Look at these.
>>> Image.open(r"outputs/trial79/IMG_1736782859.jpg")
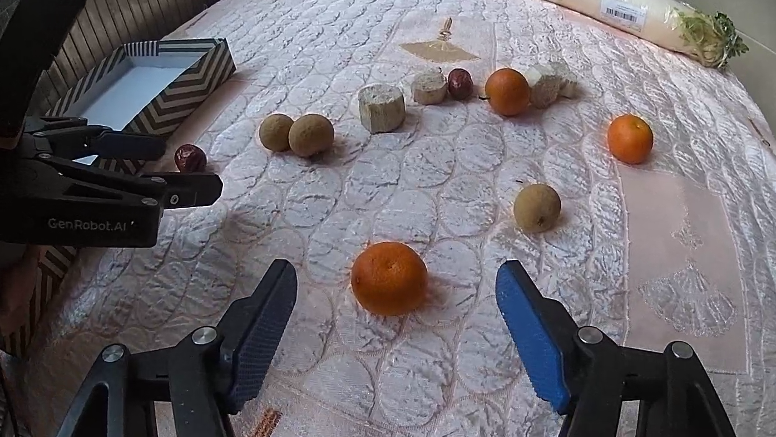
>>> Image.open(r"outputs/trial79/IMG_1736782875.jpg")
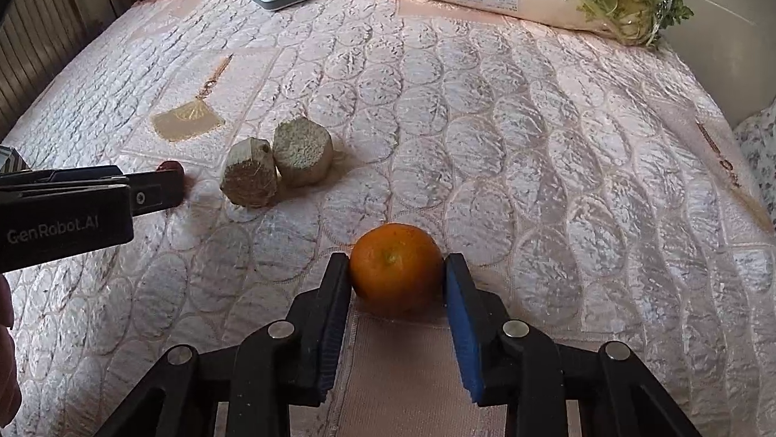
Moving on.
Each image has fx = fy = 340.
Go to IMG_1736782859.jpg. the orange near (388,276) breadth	3.1 centimetres
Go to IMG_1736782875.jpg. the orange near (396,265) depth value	10.8 centimetres
